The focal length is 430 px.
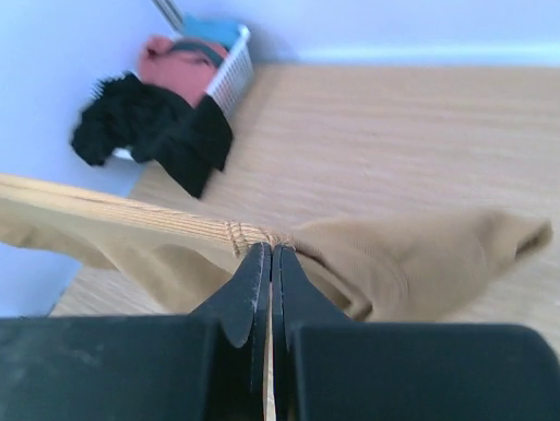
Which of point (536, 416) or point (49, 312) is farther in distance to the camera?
point (49, 312)

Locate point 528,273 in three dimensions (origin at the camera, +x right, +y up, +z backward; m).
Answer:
(0.295, -0.075, -0.504)

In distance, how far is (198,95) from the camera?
846mm

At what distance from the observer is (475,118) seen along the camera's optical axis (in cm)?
64.2

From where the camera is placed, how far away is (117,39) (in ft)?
2.98

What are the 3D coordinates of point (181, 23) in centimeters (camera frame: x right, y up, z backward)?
(-23.4, 44.4, -100.0)

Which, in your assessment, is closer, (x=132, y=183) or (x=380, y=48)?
(x=380, y=48)

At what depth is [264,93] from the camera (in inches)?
35.25

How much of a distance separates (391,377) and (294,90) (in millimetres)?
865

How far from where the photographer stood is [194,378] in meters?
0.04

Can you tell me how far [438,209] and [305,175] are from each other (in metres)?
0.23

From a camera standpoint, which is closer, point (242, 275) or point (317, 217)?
point (242, 275)

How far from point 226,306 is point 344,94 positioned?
29.72 inches

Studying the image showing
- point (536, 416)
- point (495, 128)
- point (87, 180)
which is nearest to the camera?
point (536, 416)

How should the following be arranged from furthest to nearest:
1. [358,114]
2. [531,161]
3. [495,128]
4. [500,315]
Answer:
[358,114] → [495,128] → [531,161] → [500,315]

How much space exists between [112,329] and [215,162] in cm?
79.7

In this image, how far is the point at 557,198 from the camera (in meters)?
0.53

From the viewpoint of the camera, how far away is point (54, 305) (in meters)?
0.92

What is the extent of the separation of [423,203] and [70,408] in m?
0.62

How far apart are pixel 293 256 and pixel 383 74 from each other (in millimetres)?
721

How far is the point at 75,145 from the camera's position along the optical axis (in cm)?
86.9

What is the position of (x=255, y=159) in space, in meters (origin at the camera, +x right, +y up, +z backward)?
(-0.045, 0.097, -0.806)

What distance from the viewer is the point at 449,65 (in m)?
0.72
